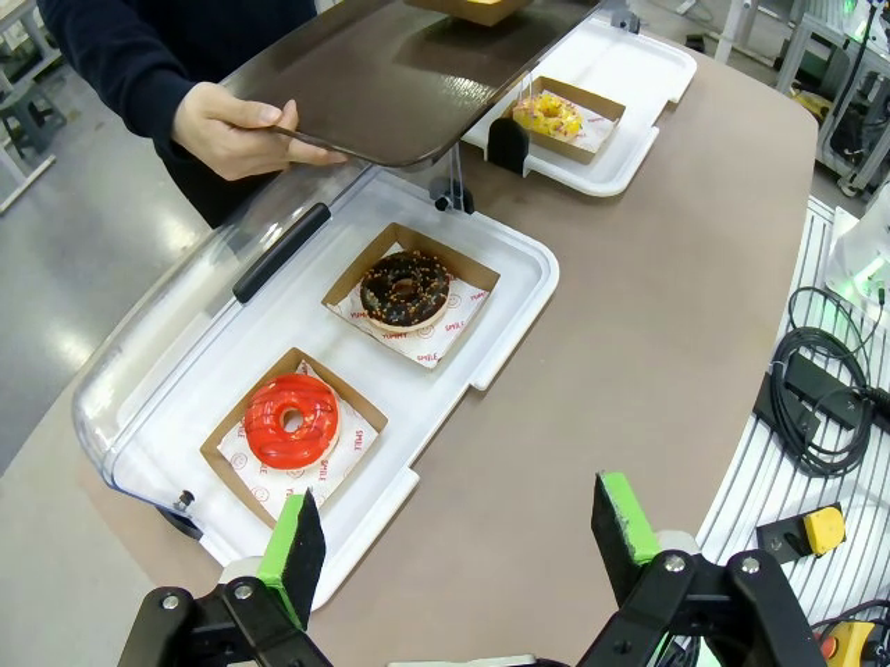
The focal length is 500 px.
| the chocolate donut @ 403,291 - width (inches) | 4 |
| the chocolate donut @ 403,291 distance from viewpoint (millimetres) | 517 |
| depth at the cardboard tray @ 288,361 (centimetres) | 48 |
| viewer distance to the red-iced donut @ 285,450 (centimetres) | 44 |
